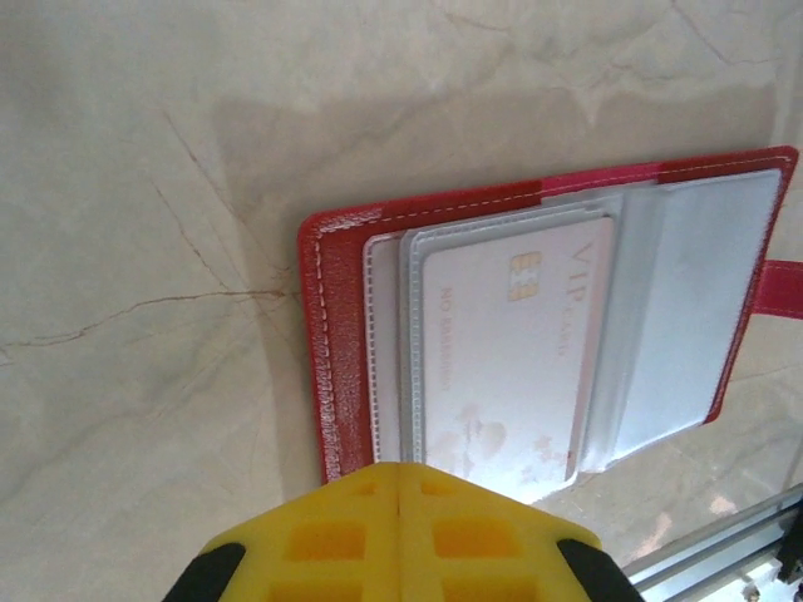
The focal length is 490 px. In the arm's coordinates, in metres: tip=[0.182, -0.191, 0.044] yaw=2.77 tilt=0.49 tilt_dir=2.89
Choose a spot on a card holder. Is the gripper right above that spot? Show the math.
Card holder: pixel (329, 378)
Spot straight below the gripper: (348, 421)
Error right in the image ≈ -0.003 m
Error up in the image ≈ 0.012 m
Image right, in the arm's axes = (cos(yaw), sin(yaw)) = (cos(2.77), sin(2.77)) = (-0.932, 0.363)
Image up, in the arm's axes = (-sin(yaw), cos(yaw)) = (-0.363, -0.932)
Move = error right × image right + error up × image up = -0.003 × (-0.932, 0.363) + 0.012 × (-0.363, -0.932) = (-0.002, -0.012) m
Target = tip + move = (0.182, -0.191) + (-0.002, -0.012) = (0.180, -0.203) m
Distance to move = √((-0.002)² + (-0.012)²) = 0.012 m
Lined up (within 0.02 m)? 0.012 < 0.02, so yes
